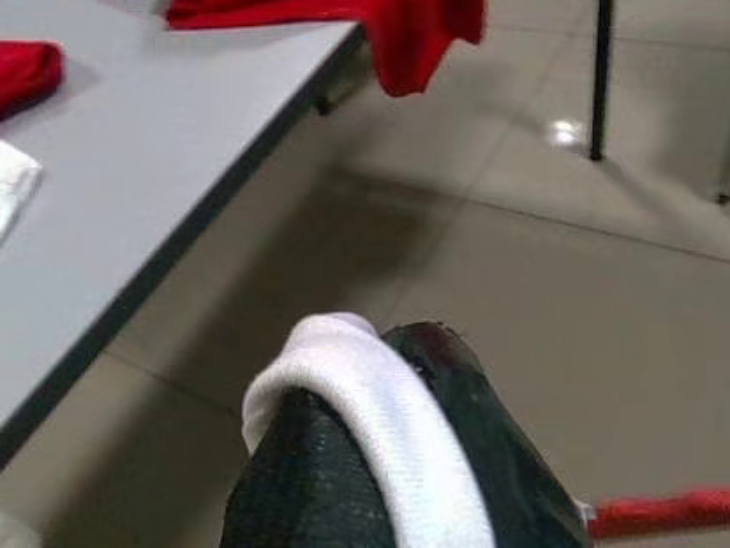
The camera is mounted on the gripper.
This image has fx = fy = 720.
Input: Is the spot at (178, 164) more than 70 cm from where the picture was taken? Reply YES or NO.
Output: NO
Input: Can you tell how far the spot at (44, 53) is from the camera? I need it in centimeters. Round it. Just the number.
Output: 44
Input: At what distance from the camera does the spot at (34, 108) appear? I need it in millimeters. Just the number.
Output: 438
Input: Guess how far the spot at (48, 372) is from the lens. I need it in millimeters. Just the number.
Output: 291
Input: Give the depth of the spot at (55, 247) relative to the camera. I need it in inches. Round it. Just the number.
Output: 14
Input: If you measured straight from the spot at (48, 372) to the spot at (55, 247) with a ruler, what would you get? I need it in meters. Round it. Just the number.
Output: 0.08
